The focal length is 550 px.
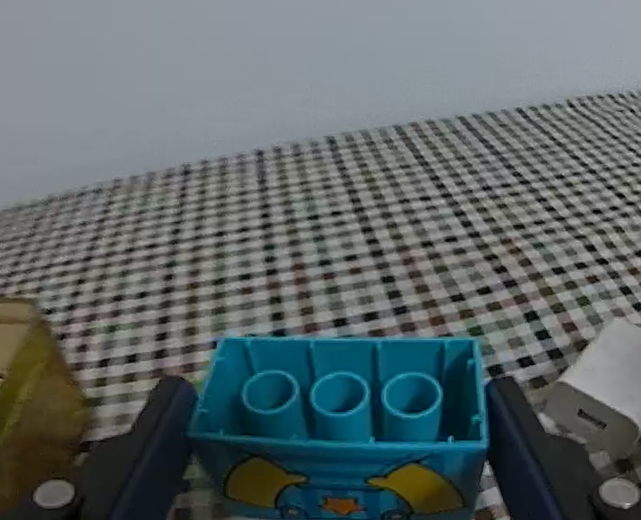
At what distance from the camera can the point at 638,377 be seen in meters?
0.155

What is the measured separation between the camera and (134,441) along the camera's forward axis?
89 mm

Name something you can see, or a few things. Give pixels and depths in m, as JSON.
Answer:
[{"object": "white charger", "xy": [618, 387], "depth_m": 0.153}, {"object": "blue toy brick", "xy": [340, 437], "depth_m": 0.105}]

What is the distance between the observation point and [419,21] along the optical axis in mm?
359

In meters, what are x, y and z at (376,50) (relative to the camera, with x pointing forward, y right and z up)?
(0.367, 0.039, 0.148)

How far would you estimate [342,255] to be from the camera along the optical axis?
0.261m

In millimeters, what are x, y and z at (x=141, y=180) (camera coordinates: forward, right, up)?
(359, -122, 54)

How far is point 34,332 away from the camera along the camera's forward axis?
16.2 centimetres

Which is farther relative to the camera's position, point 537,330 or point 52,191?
point 52,191

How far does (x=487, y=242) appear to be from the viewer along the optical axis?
0.851 feet

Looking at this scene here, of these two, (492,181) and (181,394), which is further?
(492,181)

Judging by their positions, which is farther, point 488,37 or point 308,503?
point 488,37

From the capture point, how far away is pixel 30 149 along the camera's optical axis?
0.348 meters

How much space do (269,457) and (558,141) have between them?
1.071 feet

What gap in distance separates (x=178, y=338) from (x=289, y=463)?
13.2 cm

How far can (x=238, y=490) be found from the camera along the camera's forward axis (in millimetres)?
112

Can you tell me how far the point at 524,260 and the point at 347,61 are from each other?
0.202 m

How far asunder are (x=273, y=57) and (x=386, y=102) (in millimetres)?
91
